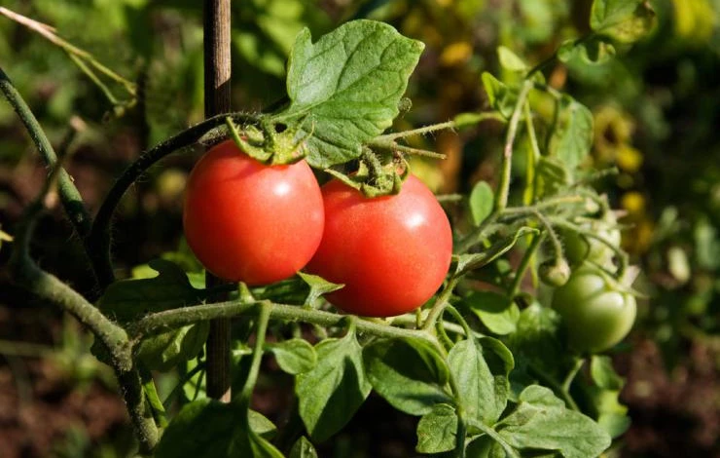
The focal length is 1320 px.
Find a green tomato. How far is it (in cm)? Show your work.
Pixel: (594, 310)
Edge pixels: (572, 274), (615, 343)
Apparent size = √((615 - 572)² + (343 - 274)²) = 81 px
True size ≈ 4.4 cm
Distance = focal length × true size / apparent size = 1320 × 4.4 / 81 = 71.7 cm
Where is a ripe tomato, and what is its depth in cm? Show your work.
Pixel: (382, 248)
Edge pixels: (307, 265), (451, 233)
Apparent size = √((451 - 307)² + (265 - 233)²) = 148 px
True size ≈ 6.2 cm
Distance = focal length × true size / apparent size = 1320 × 6.2 / 148 = 55.3 cm
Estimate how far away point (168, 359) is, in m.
0.555
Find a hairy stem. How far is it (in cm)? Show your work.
Pixel: (276, 312)
Edge pixels: (139, 321), (434, 338)
Apparent size = √((434 - 139)² + (338 - 321)²) = 295 px
True size ≈ 11.5 cm
Distance = focal length × true size / apparent size = 1320 × 11.5 / 295 = 51.5 cm
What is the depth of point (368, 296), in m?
0.556
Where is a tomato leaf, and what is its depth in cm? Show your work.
Pixel: (347, 86)
Edge pixels: (308, 162), (388, 25)
Apparent size = √((388 - 308)² + (162 - 25)²) = 159 px
True size ≈ 6.4 cm
Distance = focal length × true size / apparent size = 1320 × 6.4 / 159 = 53.1 cm
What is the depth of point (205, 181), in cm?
52.2
